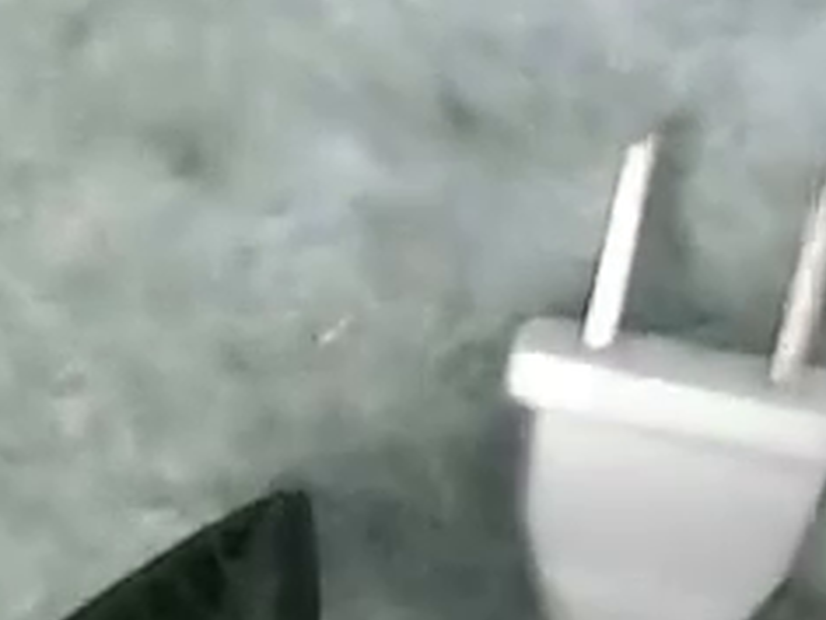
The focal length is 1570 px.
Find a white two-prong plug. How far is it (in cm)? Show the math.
Pixel: (677, 457)
Endpoints: (527, 514), (820, 488)
Apparent size = √((820 - 527)² + (514 - 488)²) = 294 px
Real size ≈ 2.1 cm
Distance = focal length · real size / apparent size = 1570 · 2.1 / 294 = 11.2 cm
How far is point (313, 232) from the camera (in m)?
0.11
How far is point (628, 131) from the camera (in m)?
0.11
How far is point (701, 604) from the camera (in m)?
0.12
